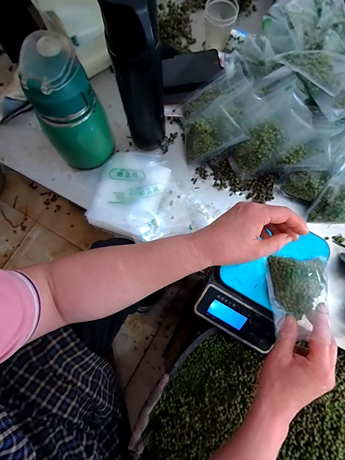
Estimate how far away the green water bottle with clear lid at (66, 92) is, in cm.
35.4
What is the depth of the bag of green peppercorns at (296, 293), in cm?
33.3
